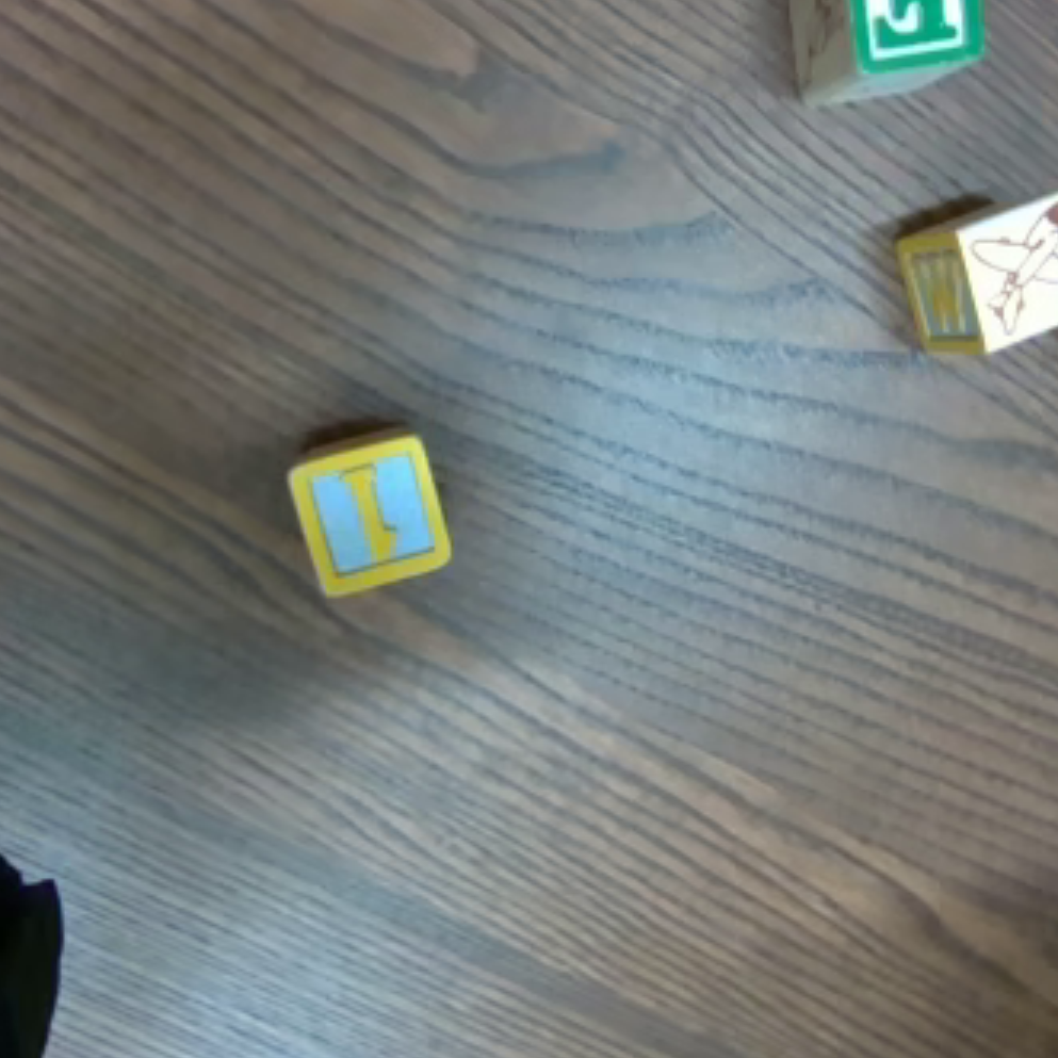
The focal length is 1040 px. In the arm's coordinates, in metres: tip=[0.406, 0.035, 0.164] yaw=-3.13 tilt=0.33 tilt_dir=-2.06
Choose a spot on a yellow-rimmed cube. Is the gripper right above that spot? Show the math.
Yellow-rimmed cube: pixel (362, 493)
Going straight down, the gripper lands at: (421, 573)
Offset right in the image ≈ -0.015 m
Offset up in the image ≈ 0.024 m
Image right, in the arm's axes = (cos(yaw), sin(yaw)) = (cos(-3.13), sin(-3.13)) = (-1.000, -0.012)
Image up, in the arm's axes = (-sin(yaw), cos(yaw)) = (0.012, -1.000)
Move = offset right × image right + offset up × image up = -0.015 × (-1.000, -0.012) + 0.024 × (0.012, -1.000) = (0.015, -0.024) m
Goal = tip + move = (0.406, 0.035) + (0.015, -0.024) = (0.421, 0.011) m
Length of the move = √(0.015² + (-0.024)²) = 0.028 m
Lined up (within 0.02 m)? 0.028 ≥ 0.02, so no
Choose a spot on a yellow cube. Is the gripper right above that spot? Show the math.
Yellow cube: pixel (995, 273)
Going straight down, the gripper lands at: (421, 573)
Offset right in the image ≈ 0.129 m
Offset up in the image ≈ 0.075 m
Image right, in the arm's axes = (cos(yaw), sin(yaw)) = (cos(-3.13), sin(-3.13)) = (-1.000, -0.012)
Image up, in the arm's axes = (-sin(yaw), cos(yaw)) = (0.012, -1.000)
Move = offset right × image right + offset up × image up = 0.129 × (-1.000, -0.012) + 0.075 × (0.012, -1.000) = (-0.128, -0.077) m
Goal = tip + move = (0.406, 0.035) + (-0.128, -0.077) = (0.278, -0.042) m
Length of the move = √((-0.128)² + (-0.077)²) = 0.149 m
Lined up (within 0.02 m)? 0.149 ≥ 0.02, so no
